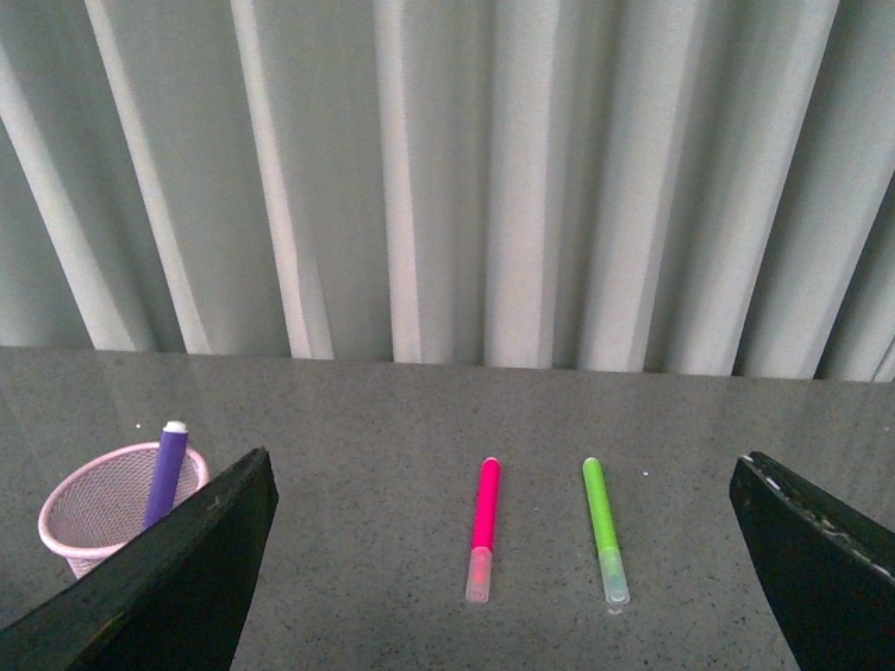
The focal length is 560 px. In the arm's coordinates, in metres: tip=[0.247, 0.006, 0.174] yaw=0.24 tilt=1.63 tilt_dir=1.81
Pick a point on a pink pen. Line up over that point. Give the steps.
Pink pen: pixel (483, 526)
Going straight down, the gripper lands: below the image
Error right in the image ≈ 0.010 m
Error up in the image ≈ 0.231 m
Image right, in the arm's axes = (cos(yaw), sin(yaw)) = (cos(0.24), sin(0.24)) = (0.971, 0.238)
Image up, in the arm's axes = (-sin(yaw), cos(yaw)) = (-0.238, 0.971)
Move = error right × image right + error up × image up = 0.010 × (0.971, 0.238) + 0.231 × (-0.238, 0.971) = (-0.045, 0.227) m
Goal = tip + move = (0.247, 0.006) + (-0.045, 0.227) = (0.202, 0.233) m
Length of the move = √((-0.045)² + 0.227²) = 0.231 m
Lined up before moving (within 0.02 m)? 0.231 ≥ 0.02, so no
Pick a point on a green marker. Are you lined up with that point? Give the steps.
Green marker: pixel (602, 529)
Going straight down, the gripper lands: below the image
Error right in the image ≈ 0.099 m
Error up in the image ≈ 0.229 m
Image right, in the arm's axes = (cos(yaw), sin(yaw)) = (cos(0.24), sin(0.24)) = (0.971, 0.238)
Image up, in the arm's axes = (-sin(yaw), cos(yaw)) = (-0.238, 0.971)
Move = error right × image right + error up × image up = 0.099 × (0.971, 0.238) + 0.229 × (-0.238, 0.971) = (0.042, 0.246) m
Goal = tip + move = (0.247, 0.006) + (0.042, 0.246) = (0.289, 0.252) m
Length of the move = √(0.042² + 0.246²) = 0.250 m
Lined up (within 0.02 m)? 0.250 ≥ 0.02, so no
